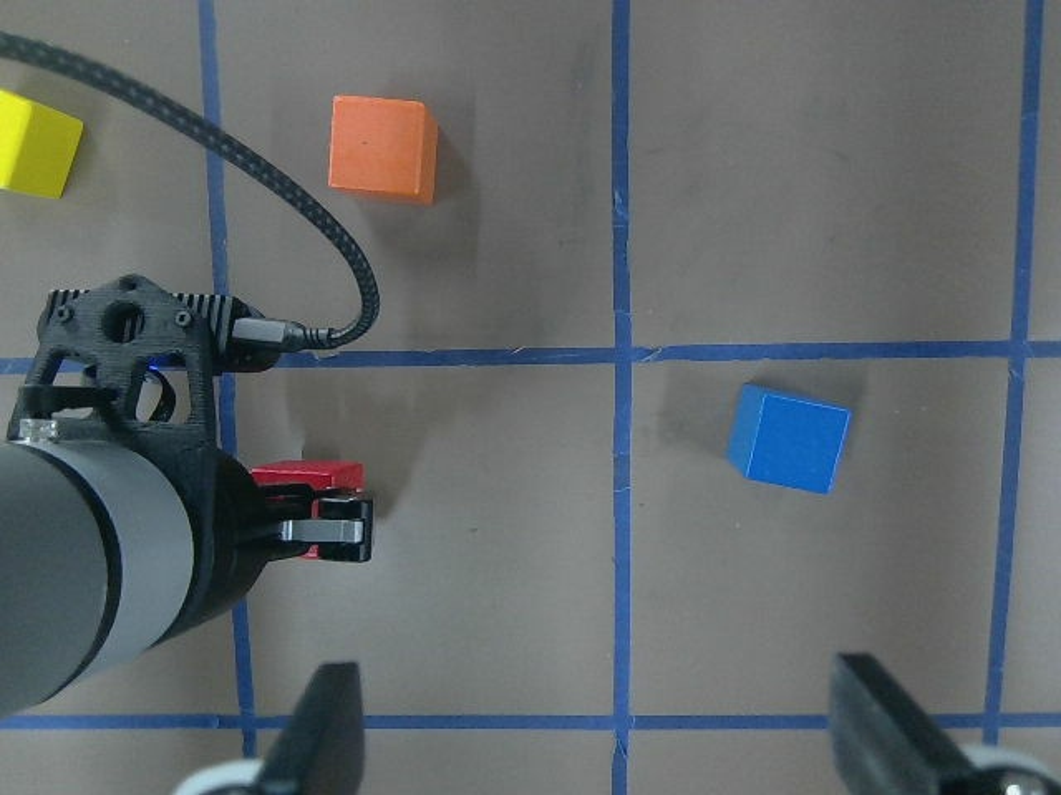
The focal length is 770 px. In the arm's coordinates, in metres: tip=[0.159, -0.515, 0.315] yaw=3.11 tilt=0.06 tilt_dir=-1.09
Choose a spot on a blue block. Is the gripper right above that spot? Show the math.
Blue block: pixel (786, 443)
Going straight down, the gripper lands at: (570, 459)
Gap right in the image: about 0.119 m
Gap up in the image: about 0.015 m
Image right, in the arm's axes = (cos(yaw), sin(yaw)) = (cos(3.11), sin(3.11)) = (-1.000, 0.032)
Image up, in the arm's axes = (-sin(yaw), cos(yaw)) = (-0.032, -1.000)
Move = gap right * image right + gap up * image up = 0.119 * (-1.000, 0.032) + 0.015 * (-0.032, -1.000) = (-0.119, -0.011) m
Target = tip + move = (0.159, -0.515) + (-0.119, -0.011) = (0.040, -0.526) m
Length of the move = sqrt((-0.119)^2 + (-0.011)^2) = 0.120 m
Lined up (within 0.02 m)? 0.120 >= 0.02, so no
